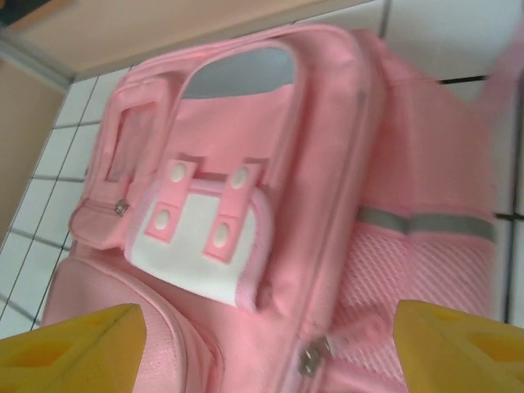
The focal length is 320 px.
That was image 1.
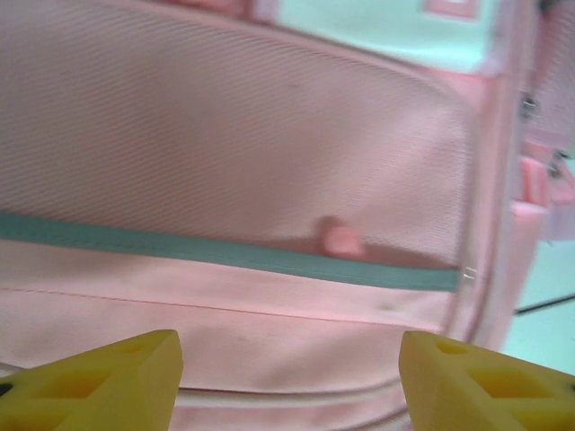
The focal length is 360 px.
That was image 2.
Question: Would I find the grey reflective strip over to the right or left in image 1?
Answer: right

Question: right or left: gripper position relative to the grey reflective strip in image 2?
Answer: right

